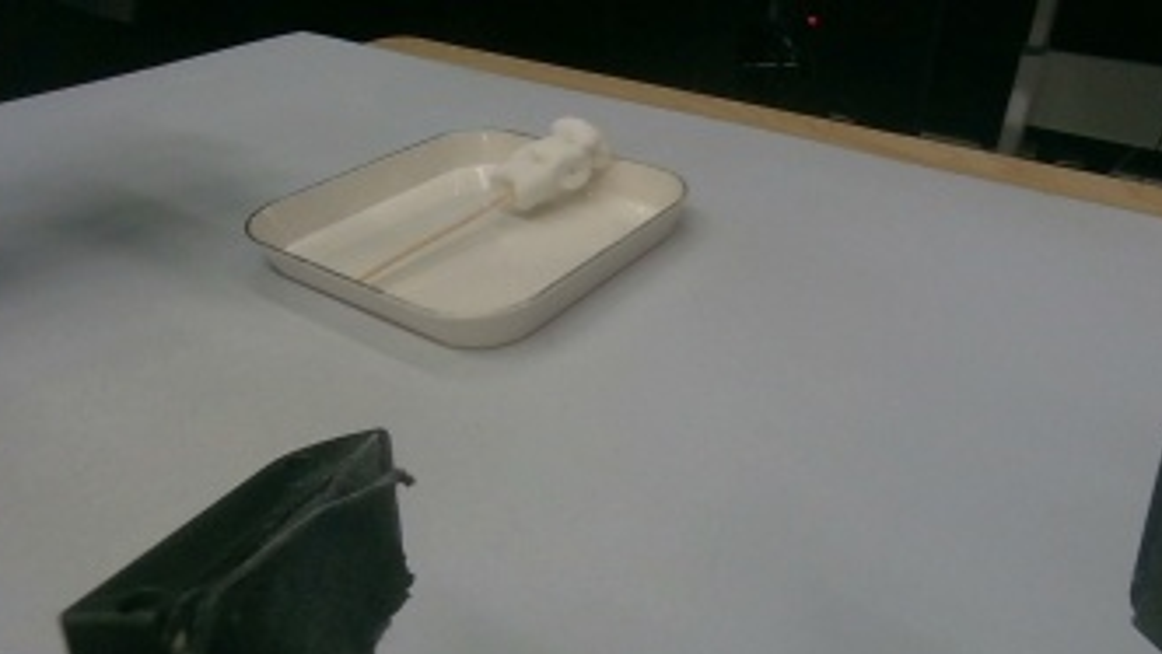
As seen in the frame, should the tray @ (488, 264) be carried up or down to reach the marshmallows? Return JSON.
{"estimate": "up"}
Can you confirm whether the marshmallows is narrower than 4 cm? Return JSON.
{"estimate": true}
